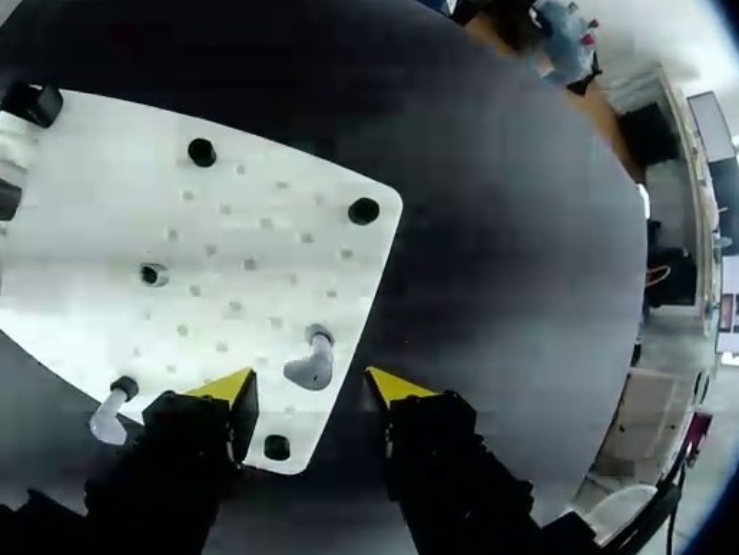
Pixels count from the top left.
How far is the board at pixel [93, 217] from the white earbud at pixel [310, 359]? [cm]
12.7 centimeters
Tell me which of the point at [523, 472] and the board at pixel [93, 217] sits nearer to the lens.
the board at pixel [93, 217]
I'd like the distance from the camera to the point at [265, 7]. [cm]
13.3 centimeters
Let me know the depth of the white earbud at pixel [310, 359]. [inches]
4.2 inches
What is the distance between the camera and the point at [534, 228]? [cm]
19.1 centimeters
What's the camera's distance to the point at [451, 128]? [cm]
17.0 centimeters
